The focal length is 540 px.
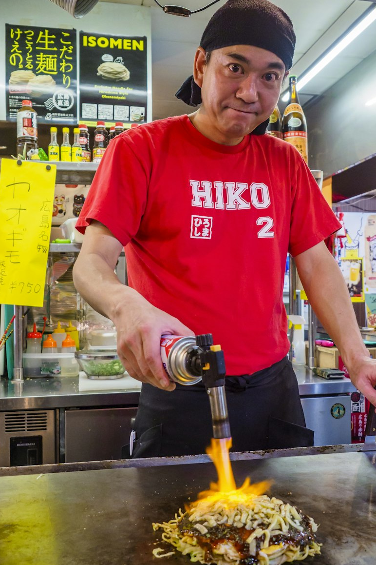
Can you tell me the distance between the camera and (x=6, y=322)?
9.90ft

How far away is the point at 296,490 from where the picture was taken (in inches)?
49.0

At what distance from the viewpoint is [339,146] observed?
5347 mm

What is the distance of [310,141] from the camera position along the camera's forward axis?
6.06 m

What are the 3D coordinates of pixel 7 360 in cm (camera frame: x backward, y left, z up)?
(-299, 100, -43)

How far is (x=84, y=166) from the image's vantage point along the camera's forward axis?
3441mm

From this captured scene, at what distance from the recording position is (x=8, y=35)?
4.04 m

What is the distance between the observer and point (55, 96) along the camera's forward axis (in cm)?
400

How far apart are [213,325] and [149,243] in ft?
1.02

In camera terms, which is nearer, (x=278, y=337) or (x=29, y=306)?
(x=278, y=337)

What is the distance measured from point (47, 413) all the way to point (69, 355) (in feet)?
2.11

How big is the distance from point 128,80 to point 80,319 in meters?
1.89

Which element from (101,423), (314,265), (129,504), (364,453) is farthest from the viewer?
(101,423)

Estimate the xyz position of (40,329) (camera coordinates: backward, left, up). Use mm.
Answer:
(-3392, 923, -296)

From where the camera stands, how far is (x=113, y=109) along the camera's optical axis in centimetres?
407

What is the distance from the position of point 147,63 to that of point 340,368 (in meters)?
2.68

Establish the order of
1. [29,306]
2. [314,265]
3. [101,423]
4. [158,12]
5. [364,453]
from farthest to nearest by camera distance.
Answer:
[158,12] → [29,306] → [101,423] → [314,265] → [364,453]

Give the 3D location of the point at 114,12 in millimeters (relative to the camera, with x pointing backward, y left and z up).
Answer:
(-4182, 555, 2046)

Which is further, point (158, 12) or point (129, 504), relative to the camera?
point (158, 12)

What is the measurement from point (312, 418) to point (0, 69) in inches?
128

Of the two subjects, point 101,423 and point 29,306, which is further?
point 29,306

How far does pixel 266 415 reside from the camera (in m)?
1.67

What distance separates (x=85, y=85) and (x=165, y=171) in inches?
109
